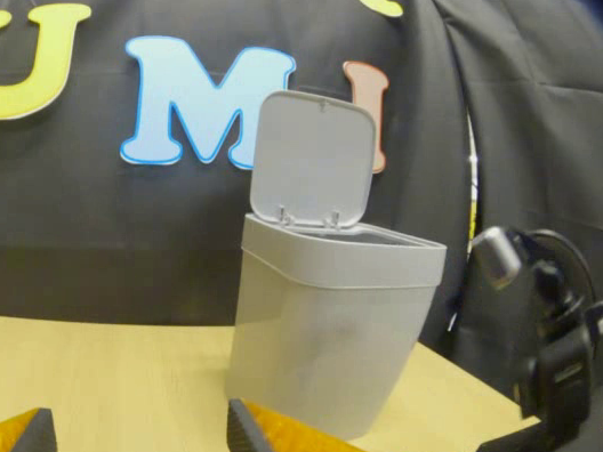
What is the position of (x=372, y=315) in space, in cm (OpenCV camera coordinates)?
(8.7, 10.8, 40.3)

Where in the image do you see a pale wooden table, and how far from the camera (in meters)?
(135,378), 0.495 meters

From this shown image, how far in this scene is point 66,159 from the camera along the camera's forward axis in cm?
59.4

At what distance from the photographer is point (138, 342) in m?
0.619

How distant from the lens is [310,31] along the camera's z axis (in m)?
0.835

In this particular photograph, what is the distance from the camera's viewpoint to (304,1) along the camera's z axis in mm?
823

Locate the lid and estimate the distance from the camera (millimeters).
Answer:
[316, 161], 556 millimeters

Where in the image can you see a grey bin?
[332,327]

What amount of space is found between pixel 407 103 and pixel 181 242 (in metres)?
0.785

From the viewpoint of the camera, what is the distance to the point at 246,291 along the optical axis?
49.4cm

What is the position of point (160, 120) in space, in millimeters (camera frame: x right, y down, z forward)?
(-266, -249, 674)

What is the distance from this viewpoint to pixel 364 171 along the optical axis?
59.7cm

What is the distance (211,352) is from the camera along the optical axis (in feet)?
2.151

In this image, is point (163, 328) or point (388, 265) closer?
point (388, 265)

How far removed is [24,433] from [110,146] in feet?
2.226

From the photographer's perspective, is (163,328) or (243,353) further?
(163,328)

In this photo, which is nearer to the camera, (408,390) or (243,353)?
(243,353)

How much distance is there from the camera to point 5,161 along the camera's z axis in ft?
1.730

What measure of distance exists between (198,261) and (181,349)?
22.3cm

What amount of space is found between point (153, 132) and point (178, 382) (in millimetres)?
540
